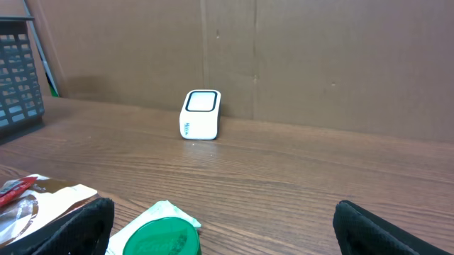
Q1. Which one, the green lid or the red snack packet seen at (18, 187), is not the rightmost of the two?
A1. the red snack packet

Q2. To line the red snack packet seen at (18, 187) up vertically with the green lid in the picture, must the red snack packet seen at (18, 187) slide to the left?
A2. no

Q3. If the two objects were actually the same size, which would look bigger in the image, the green lid or the red snack packet seen at (18, 187)?
A3. the green lid

Q4. Which of the red snack packet seen at (18, 187) or the green lid could a straight wire from the camera reach only using the longer length?
A4. the red snack packet

